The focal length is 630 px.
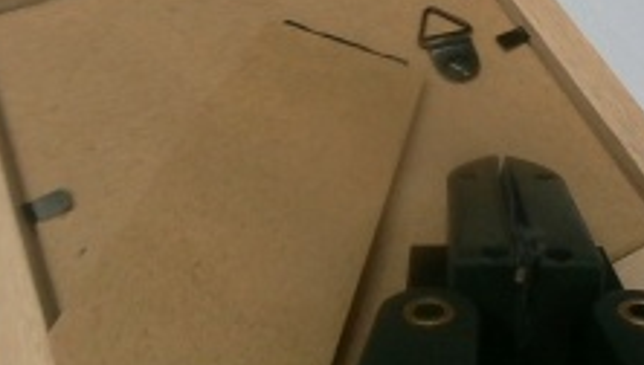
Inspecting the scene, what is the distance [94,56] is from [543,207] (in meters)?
0.113

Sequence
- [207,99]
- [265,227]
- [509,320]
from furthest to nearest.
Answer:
[207,99] → [265,227] → [509,320]

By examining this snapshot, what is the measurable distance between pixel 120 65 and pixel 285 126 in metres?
0.044

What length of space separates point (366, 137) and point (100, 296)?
2.28 inches

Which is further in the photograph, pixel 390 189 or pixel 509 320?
pixel 390 189

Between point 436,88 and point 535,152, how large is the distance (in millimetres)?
27

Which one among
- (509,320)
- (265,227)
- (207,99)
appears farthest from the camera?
(207,99)

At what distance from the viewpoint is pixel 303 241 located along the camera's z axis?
0.118m

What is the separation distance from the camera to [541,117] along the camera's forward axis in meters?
0.143

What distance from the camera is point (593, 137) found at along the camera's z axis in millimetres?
140

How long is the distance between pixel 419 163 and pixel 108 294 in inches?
2.49

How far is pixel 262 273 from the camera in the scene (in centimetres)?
11.5

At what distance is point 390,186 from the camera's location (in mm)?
126

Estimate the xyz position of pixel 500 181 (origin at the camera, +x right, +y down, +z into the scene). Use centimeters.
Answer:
(2.8, 0.0, 9.7)

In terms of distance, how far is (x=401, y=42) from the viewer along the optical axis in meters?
0.156

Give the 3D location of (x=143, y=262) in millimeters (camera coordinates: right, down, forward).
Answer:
(-30, 14, 118)

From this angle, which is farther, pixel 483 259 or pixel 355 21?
pixel 355 21

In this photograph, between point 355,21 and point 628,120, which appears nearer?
point 628,120

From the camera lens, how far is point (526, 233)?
0.080 meters

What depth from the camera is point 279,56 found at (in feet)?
0.497

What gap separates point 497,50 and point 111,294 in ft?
0.337

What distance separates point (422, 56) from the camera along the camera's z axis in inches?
6.00

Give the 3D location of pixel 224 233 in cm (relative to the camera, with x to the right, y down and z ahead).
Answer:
(-1.7, 0.9, 12.0)
